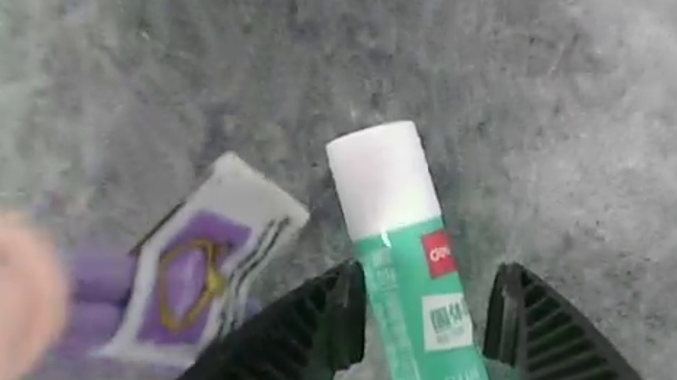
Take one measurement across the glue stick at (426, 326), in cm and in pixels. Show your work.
Physical size ≈ 1.9 cm
Edges: (381, 339), (470, 314)
Size in the image = √((470 − 381)² + (339 − 314)²) = 92 px
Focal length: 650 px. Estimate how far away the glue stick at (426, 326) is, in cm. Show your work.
Depth = focal length × physical size / size in the image = 650 × 1.9 / 92 = 13.4 cm
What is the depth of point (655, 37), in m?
0.149
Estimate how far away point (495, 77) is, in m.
0.149
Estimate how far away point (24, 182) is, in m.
0.152
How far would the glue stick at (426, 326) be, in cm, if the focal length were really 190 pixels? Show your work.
Depth = focal length × physical size / size in the image = 190 × 1.9 / 92 = 3.9 cm
